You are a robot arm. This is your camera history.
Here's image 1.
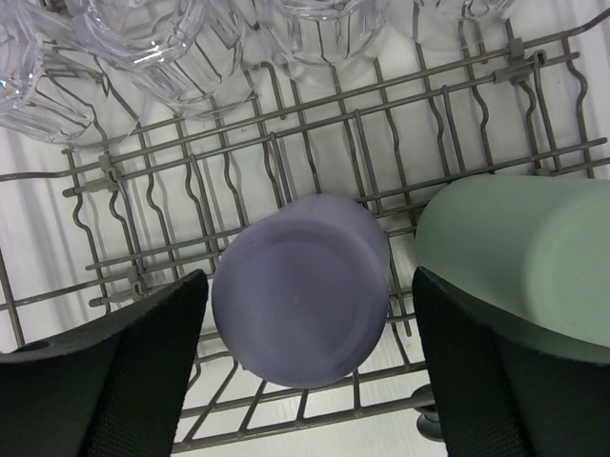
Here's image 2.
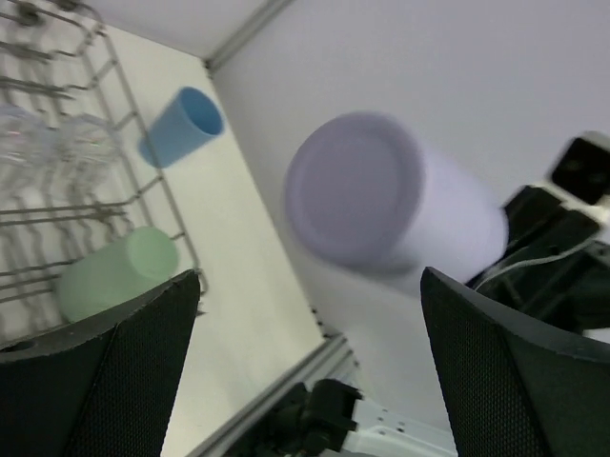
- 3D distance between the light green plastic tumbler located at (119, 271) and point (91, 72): 40.3 cm
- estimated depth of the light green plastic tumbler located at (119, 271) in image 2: 36.3 cm
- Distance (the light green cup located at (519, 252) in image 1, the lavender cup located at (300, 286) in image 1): 7.2 cm
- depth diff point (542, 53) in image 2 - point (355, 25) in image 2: -13.6 cm
